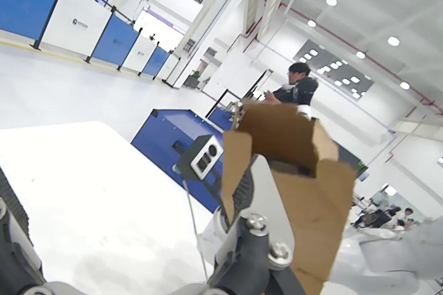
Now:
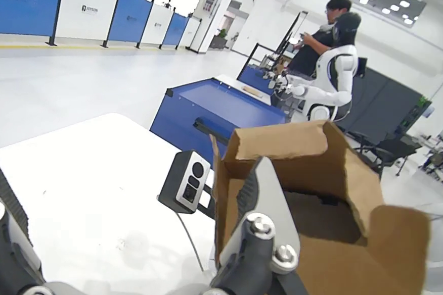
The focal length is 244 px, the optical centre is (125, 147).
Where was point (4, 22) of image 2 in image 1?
out of view
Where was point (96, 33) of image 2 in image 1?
[82, 47]
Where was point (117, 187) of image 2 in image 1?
[103, 188]
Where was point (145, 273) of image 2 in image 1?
[127, 269]
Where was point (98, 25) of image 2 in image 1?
[86, 40]
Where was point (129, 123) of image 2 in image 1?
[114, 133]
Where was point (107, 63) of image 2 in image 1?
[87, 78]
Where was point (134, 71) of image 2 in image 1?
[112, 91]
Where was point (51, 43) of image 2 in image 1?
[35, 47]
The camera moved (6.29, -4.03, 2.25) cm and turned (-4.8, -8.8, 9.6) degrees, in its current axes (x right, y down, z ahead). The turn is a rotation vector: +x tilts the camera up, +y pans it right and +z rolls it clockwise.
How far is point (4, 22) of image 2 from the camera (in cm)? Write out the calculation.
Match in image 1: out of view, so can't triangulate
Depth ≈ 287.8 cm
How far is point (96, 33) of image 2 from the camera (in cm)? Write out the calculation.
Match in image 1: (82, 47)
Lens distortion: small
With the camera's turn undone = (82, 47) rotated by (4.8, 8.8, -9.6) degrees = (101, 30)
Disparity in x = 101 - 96 = 5 px, too small to triangulate
Depth ≈ 417.6 cm
